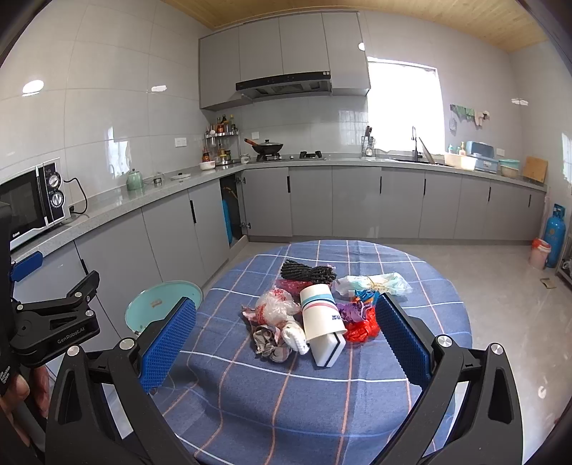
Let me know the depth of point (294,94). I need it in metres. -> Approx. 2.108m
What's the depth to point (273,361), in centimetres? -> Approx. 30.6cm
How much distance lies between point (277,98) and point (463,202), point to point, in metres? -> Approx. 2.257m
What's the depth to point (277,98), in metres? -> Approx. 2.155m
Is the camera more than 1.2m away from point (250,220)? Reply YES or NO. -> YES
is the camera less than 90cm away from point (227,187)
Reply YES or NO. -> NO
